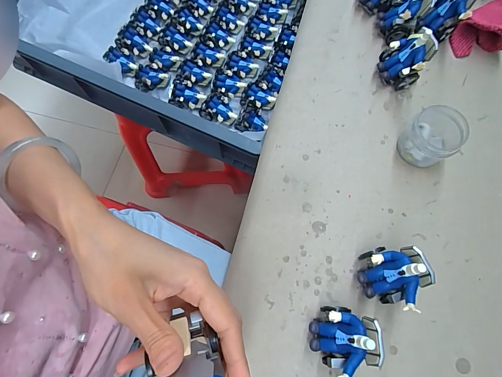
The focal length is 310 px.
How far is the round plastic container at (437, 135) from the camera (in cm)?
32.8
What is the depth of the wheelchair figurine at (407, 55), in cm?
34.7
